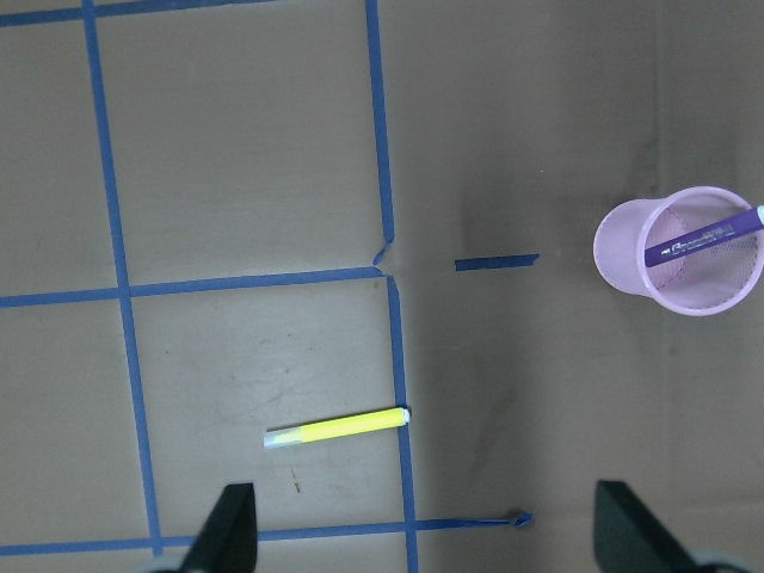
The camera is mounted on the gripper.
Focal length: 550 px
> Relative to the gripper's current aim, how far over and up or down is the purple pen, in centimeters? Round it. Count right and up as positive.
22, 7
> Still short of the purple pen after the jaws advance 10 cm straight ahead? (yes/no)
Yes.
